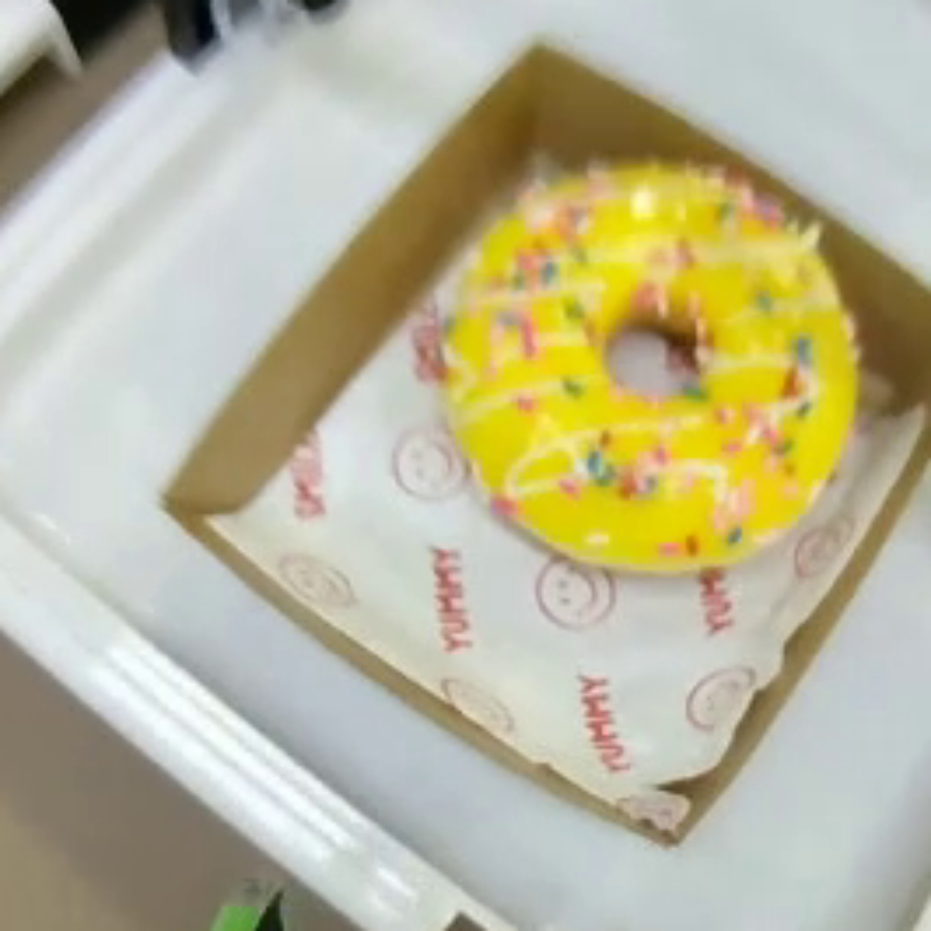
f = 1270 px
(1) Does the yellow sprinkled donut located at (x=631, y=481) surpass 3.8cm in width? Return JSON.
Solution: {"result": true}
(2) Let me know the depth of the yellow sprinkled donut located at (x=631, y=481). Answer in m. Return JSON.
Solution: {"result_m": 0.259}
